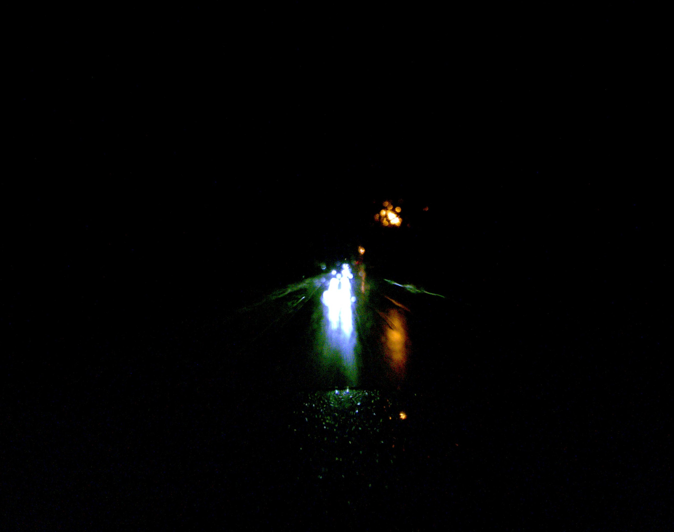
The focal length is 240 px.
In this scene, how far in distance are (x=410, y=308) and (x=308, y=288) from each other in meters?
10.7

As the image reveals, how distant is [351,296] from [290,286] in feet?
28.6

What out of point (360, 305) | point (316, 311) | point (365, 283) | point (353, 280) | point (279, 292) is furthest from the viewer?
point (353, 280)

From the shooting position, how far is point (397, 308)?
9.08 metres

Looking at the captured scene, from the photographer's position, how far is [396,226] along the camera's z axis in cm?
3042

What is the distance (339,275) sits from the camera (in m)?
33.2

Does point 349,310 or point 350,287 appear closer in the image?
point 349,310

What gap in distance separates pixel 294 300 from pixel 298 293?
12.1 feet

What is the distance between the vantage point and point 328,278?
30.8 metres

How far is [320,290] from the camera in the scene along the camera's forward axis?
17.2 meters

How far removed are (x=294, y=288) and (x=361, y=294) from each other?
6477 millimetres

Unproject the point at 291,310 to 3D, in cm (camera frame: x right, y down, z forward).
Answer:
(-179, 159, 897)

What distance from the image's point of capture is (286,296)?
14226 mm

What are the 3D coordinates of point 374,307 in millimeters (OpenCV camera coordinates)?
(1451, 1569, 9539)

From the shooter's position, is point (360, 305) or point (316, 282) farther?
point (316, 282)

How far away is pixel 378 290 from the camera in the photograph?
15.6 meters

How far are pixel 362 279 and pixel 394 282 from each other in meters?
6.30

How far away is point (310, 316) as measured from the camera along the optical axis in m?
8.28

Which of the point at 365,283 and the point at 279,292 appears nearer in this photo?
the point at 279,292

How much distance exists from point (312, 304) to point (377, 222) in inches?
1250

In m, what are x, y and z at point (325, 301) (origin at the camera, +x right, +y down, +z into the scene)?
(-0.64, 1.61, 11.62)

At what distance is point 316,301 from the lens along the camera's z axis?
469 inches

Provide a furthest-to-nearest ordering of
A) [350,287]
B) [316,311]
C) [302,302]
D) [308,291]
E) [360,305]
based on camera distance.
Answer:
1. [350,287]
2. [308,291]
3. [302,302]
4. [360,305]
5. [316,311]
